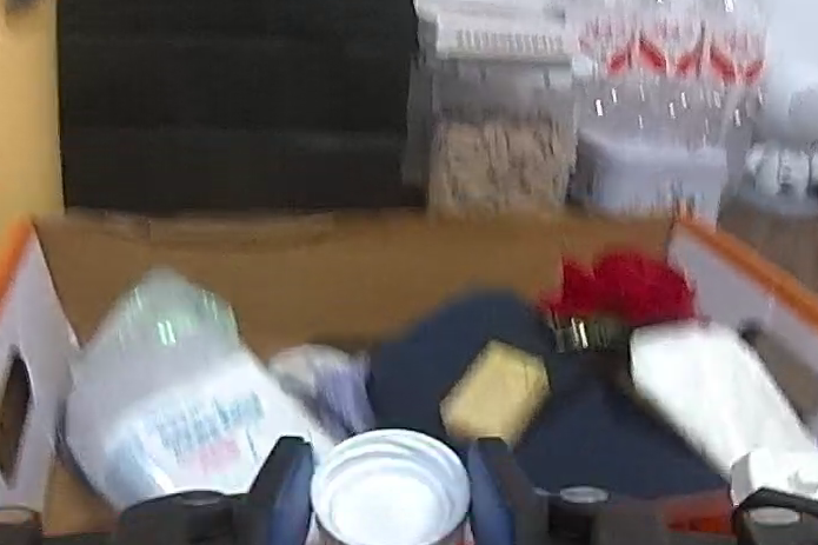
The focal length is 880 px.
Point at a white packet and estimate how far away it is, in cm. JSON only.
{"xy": [718, 399], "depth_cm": 27.4}
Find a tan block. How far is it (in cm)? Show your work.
Position in the image: (496, 386)
Endpoints: (464, 374), (529, 423)
Size in pixels = sqrt((529 - 464)**2 + (423 - 374)**2) = 81 px
True size ~ 2.7 cm
Depth = focal length * true size / size in pixels = 880 * 2.7 / 81 = 29.3 cm
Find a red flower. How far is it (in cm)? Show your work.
Position in the image: (619, 281)
Endpoints: (561, 277), (696, 298)
Size in pixels = sqrt((696 - 561)**2 + (298 - 277)**2) = 137 px
True size ~ 4.9 cm
Depth = focal length * true size / size in pixels = 880 * 4.9 / 137 = 31.5 cm
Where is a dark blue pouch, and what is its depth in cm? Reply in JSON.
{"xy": [587, 446], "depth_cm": 27.6}
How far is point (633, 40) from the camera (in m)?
0.669
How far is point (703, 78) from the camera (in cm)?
68.2
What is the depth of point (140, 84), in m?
0.554
